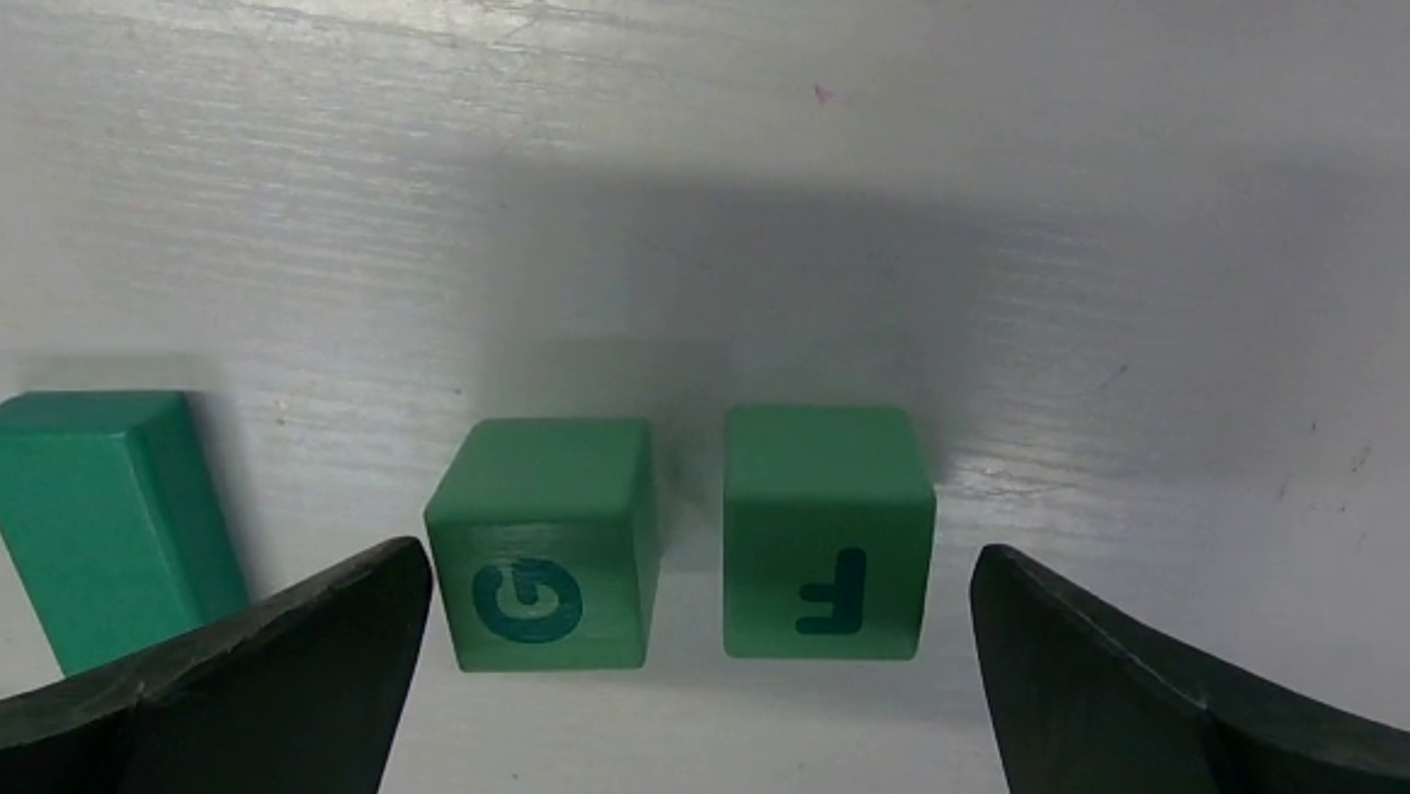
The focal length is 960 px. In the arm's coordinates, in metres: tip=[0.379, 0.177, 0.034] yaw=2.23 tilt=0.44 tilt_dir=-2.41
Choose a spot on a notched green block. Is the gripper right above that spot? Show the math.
Notched green block: at (826, 498)
Spot straight below the gripper: (703, 506)
Gap right in the image: about 0.019 m
Gap up in the image: about 0.017 m
Image right, in the arm's axes = (cos(yaw), sin(yaw)) = (cos(2.23), sin(2.23)) = (-0.612, 0.790)
Image up, in the arm's axes = (-sin(yaw), cos(yaw)) = (-0.790, -0.612)
Move = gap right * image right + gap up * image up = 0.019 * (-0.612, 0.790) + 0.017 * (-0.790, -0.612) = (-0.025, 0.005) m
New position = tip + move = (0.379, 0.177) + (-0.025, 0.005) = (0.354, 0.182) m
Length of the move = sqrt((-0.025)^2 + 0.005^2) = 0.025 m
Lined up (within 0.02 m)? 0.025 >= 0.02, so no
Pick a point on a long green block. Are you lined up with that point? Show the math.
Long green block: at (93, 479)
Spot straight below the gripper: (703, 506)
Gap right in the image: about -0.096 m
Gap up in the image: about 0.012 m
Image right, in the arm's axes = (cos(yaw), sin(yaw)) = (cos(2.23), sin(2.23)) = (-0.612, 0.790)
Image up, in the arm's axes = (-sin(yaw), cos(yaw)) = (-0.790, -0.612)
Move = gap right * image right + gap up * image up = -0.096 * (-0.612, 0.790) + 0.012 * (-0.790, -0.612) = (0.049, -0.083) m
New position = tip + move = (0.379, 0.177) + (0.049, -0.083) = (0.428, 0.094) m
Length of the move = sqrt(0.049^2 + (-0.083)^2) = 0.096 m
Lined up (within 0.02 m)? 0.096 >= 0.02, so no
